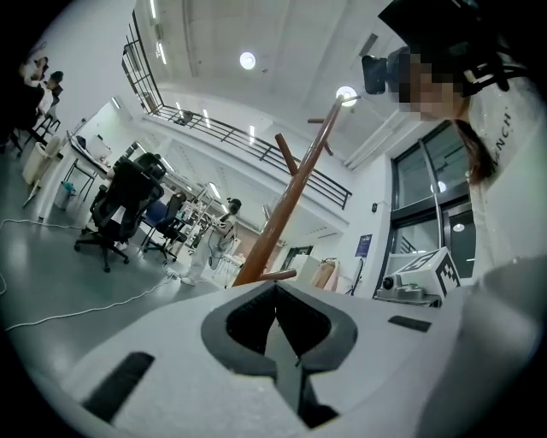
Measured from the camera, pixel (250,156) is 2.92 metres away.
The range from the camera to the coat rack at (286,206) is 0.22 metres.
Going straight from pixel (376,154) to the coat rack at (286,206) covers 4.37 metres.
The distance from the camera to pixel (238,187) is 4.50 metres.
